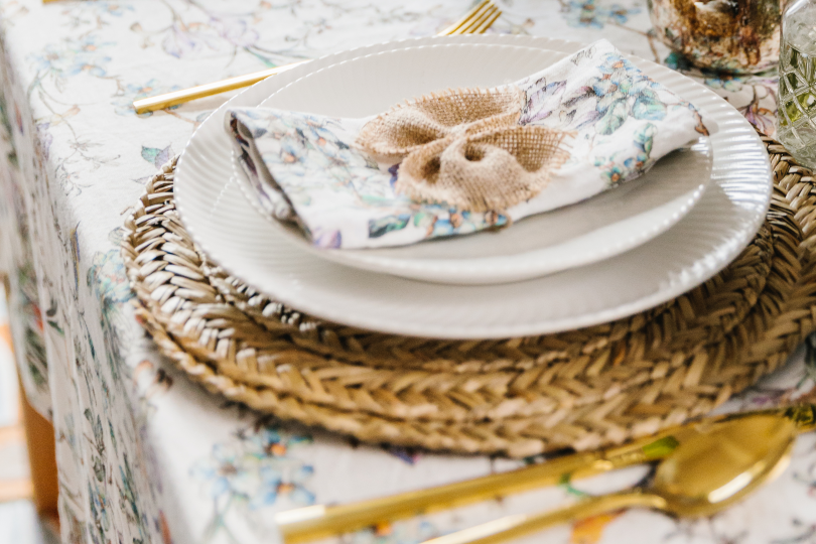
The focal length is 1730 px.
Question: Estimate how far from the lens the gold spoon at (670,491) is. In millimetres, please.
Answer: 682 millimetres

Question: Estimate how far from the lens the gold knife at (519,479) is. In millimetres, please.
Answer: 683 millimetres

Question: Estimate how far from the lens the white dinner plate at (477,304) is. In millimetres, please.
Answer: 726 millimetres

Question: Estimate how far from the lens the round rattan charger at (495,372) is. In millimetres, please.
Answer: 723 millimetres

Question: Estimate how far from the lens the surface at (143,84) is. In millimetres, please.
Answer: 983 millimetres

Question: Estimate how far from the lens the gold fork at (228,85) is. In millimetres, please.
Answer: 964 millimetres

